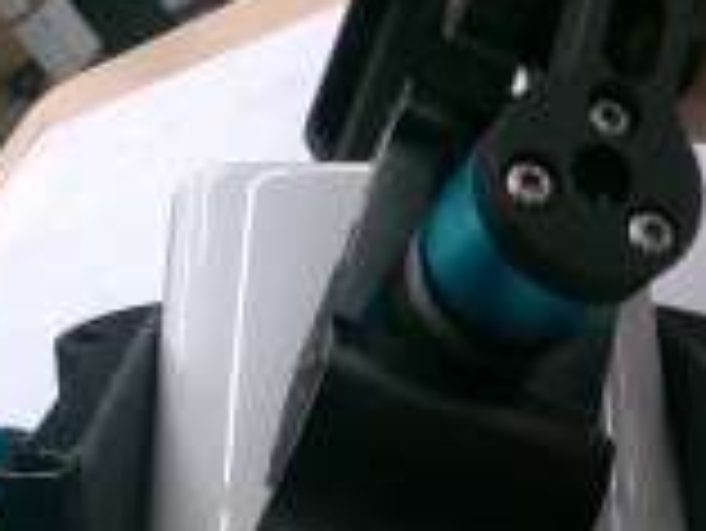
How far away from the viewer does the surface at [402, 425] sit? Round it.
approx. 0.08 metres

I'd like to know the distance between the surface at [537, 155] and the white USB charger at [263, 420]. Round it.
approx. 0.03 metres

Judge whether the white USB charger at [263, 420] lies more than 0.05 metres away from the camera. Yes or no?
yes

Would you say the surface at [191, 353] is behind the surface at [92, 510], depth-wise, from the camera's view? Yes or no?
yes

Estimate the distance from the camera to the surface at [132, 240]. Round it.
approx. 0.43 metres

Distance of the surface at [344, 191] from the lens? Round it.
approx. 0.10 metres

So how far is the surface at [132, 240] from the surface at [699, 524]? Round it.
approx. 0.37 metres

